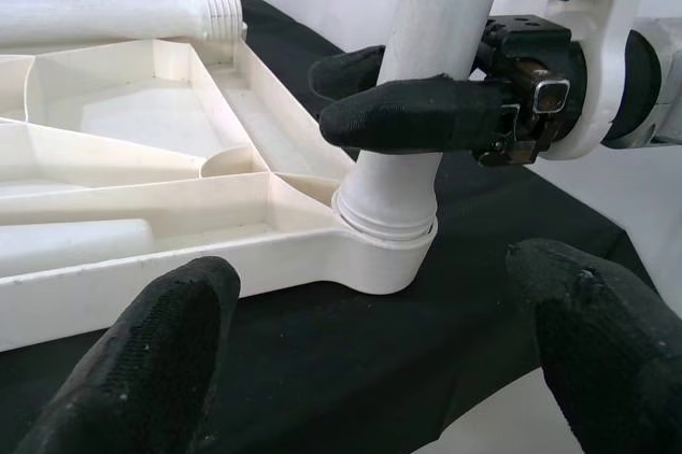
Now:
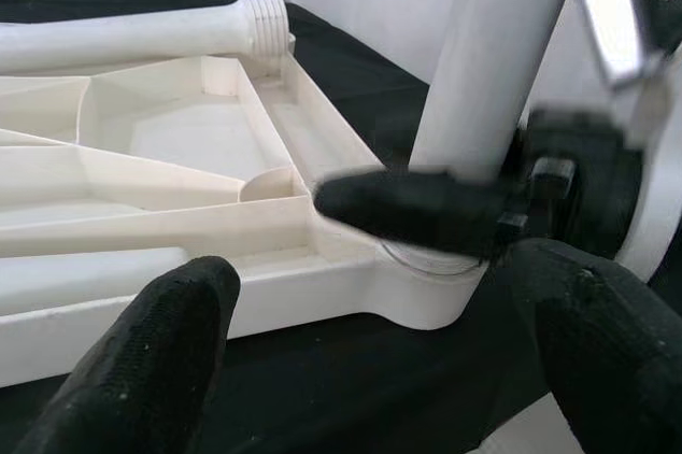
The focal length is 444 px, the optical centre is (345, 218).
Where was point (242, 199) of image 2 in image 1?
[203, 175]
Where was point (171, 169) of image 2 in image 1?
[128, 147]
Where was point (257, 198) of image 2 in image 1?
[218, 174]
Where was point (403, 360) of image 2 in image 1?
[362, 322]
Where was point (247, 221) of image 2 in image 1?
[209, 195]
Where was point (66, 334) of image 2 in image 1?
[28, 303]
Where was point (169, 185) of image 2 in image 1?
[126, 163]
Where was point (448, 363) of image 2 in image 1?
[402, 322]
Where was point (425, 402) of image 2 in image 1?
[383, 358]
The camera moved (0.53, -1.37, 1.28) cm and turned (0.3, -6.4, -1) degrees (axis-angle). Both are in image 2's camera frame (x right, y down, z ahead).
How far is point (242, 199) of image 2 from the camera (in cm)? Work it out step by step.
Match in image 1: (203, 175)
Lens distortion: small
With the camera's turn undone = (203, 175) rotated by (-0.3, 6.4, 1) degrees = (257, 177)
Parallax in y = 177 - 199 = -22 px
Pixels from centre = 177 - 218 = -41 px
Depth = (focal length × move down - pixels from centre × move ahead) / parallax = (444 × (-1.37) - (-41) × 1.28) / (-22) = (-608.28 - (-52.48)) / (-22) = -555.8 / (-22) = 25.3 cm
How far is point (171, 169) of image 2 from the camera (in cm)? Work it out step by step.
Match in image 1: (128, 147)
Lens distortion: small
With the camera's turn undone = (128, 147) rotated by (-0.3, 6.4, 1) degrees = (188, 149)
Parallax in y = 149 - 169 = -20 px
Pixels from centre = 149 - 218 = -69 px
Depth = (focal length × move down - pixels from centre × move ahead) / parallax = (444 × (-1.37) - (-69) × 1.28) / (-20) = (-608.28 - (-88.32)) / (-20) = -519.96 / (-20) = 26.0 cm
